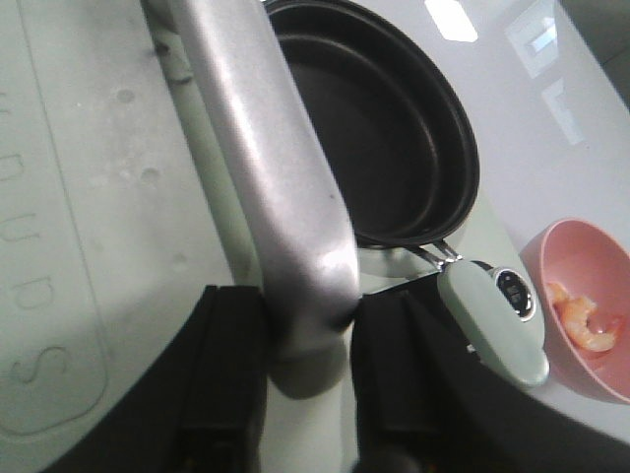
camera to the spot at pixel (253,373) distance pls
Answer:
~84 mm
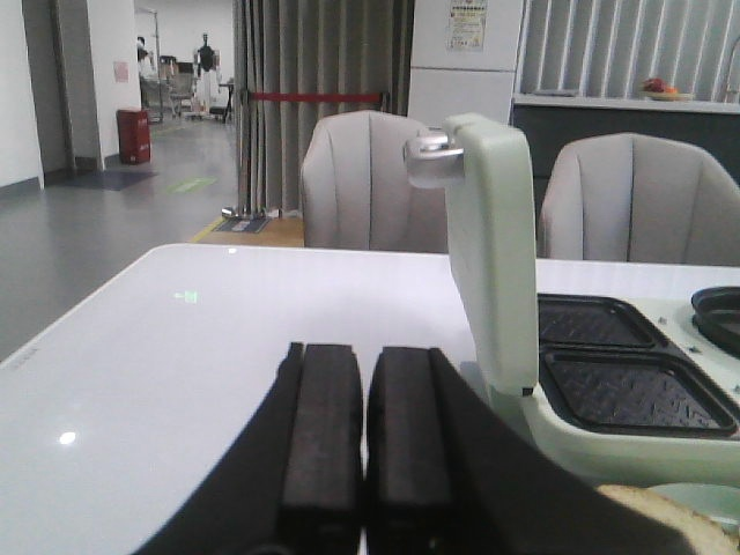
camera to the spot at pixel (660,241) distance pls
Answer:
~1341 mm
